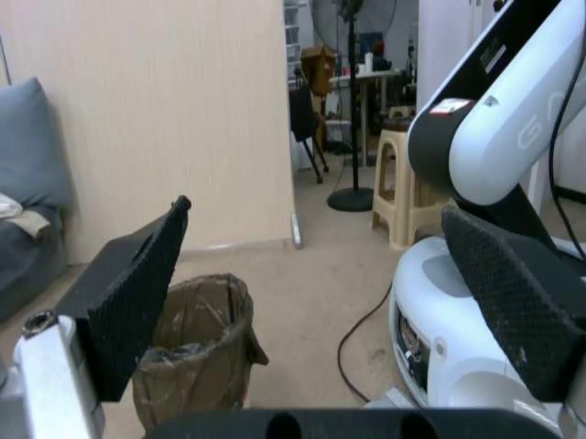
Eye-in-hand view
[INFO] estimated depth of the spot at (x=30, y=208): 126.0 cm.
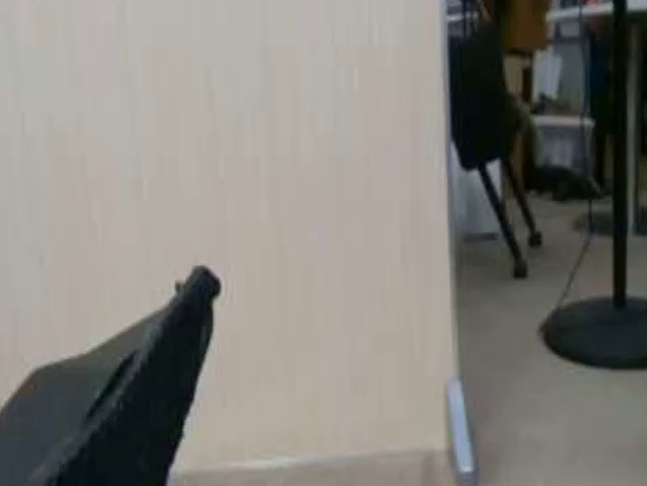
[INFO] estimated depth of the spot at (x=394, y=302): 119.7 cm.
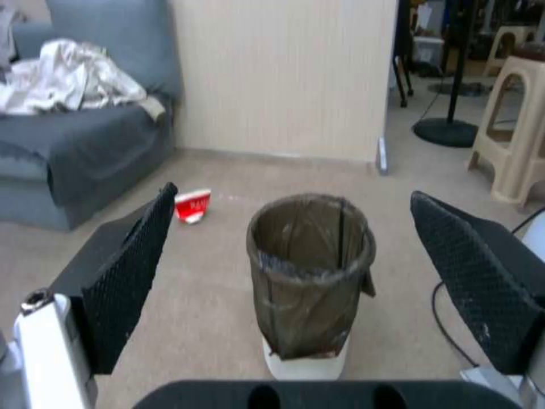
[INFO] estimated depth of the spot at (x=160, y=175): 137.0 cm.
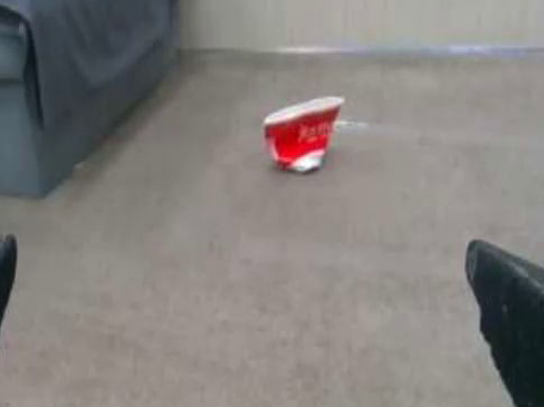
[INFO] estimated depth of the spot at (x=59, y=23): 82.9 cm.
